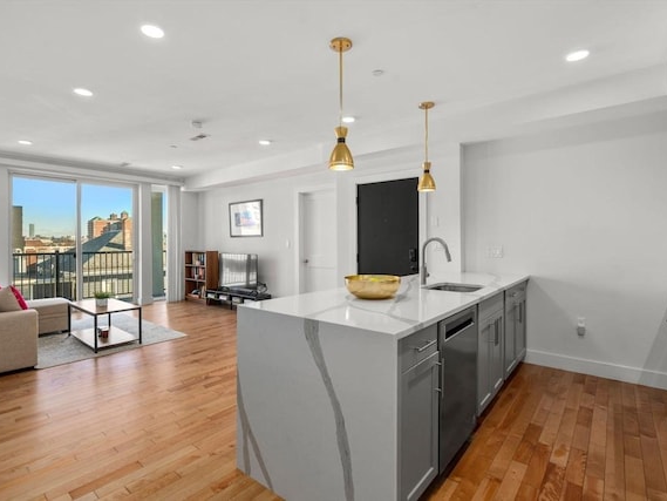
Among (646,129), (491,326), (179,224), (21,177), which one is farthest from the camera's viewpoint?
(179,224)

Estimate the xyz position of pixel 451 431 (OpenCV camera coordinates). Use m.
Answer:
(0.62, 0.94, 1.93)

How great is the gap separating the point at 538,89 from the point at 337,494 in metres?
3.30

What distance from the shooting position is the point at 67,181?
6.18 meters

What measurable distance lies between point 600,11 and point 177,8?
2.34 meters

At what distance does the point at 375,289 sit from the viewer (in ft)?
6.92

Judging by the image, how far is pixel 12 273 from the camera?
560cm

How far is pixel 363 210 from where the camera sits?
4613 mm

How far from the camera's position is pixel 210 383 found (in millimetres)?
3194

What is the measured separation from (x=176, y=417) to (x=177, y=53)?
2.50m

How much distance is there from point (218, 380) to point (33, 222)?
4.83 m

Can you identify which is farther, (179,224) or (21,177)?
(179,224)

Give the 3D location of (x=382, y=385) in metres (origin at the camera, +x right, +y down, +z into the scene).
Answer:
(0.19, 0.53, 1.45)

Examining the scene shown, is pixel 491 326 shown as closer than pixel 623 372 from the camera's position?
Yes

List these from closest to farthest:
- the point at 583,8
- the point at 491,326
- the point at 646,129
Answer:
1. the point at 583,8
2. the point at 491,326
3. the point at 646,129

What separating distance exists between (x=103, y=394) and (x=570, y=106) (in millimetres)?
4437

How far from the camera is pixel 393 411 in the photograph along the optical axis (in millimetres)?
1423

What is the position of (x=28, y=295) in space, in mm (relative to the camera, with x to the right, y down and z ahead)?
(-4914, 718, 5974)

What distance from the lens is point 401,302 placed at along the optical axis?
2107mm

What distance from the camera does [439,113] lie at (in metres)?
3.65

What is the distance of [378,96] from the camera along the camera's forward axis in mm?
3269

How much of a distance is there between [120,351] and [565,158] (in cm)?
490

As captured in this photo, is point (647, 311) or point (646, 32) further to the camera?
point (647, 311)
